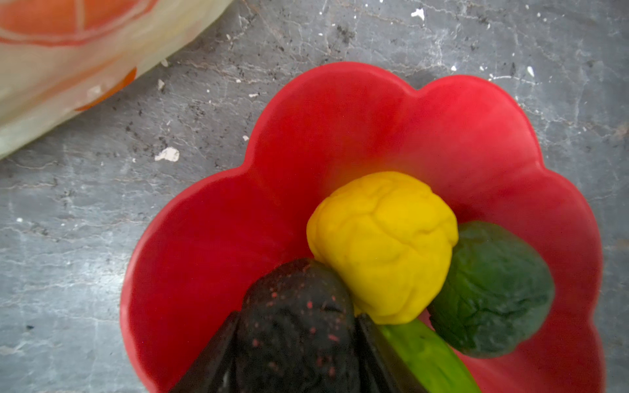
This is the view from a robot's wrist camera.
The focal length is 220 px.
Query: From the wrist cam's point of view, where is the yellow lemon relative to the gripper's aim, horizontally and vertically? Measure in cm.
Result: 3.5 centimeters right, 3.3 centimeters up
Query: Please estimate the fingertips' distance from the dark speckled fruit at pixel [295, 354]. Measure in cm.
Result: Around 2.7 centimeters
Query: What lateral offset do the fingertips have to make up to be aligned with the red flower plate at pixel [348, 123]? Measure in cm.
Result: 2.6 centimeters right
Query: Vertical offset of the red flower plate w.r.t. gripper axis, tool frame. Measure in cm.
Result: 6.8 centimeters up
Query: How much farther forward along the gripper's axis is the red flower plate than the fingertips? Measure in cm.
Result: Around 5.4 centimeters
